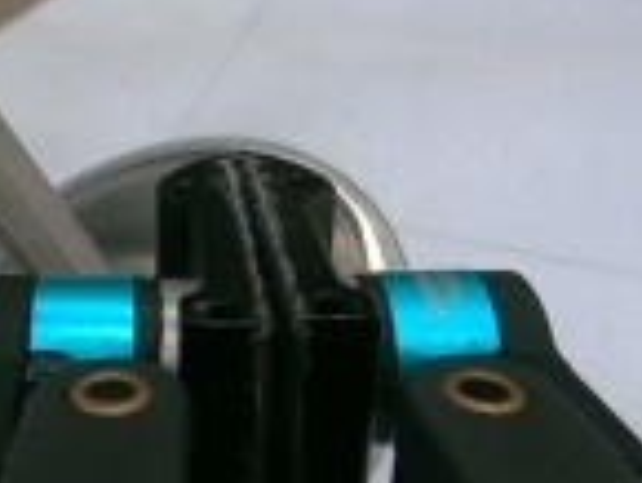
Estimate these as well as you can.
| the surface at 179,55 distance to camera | 33 cm |
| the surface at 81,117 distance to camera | 32 cm |
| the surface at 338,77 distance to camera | 30 cm |
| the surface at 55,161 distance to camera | 31 cm |
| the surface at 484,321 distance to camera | 8 cm |
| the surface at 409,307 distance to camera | 9 cm |
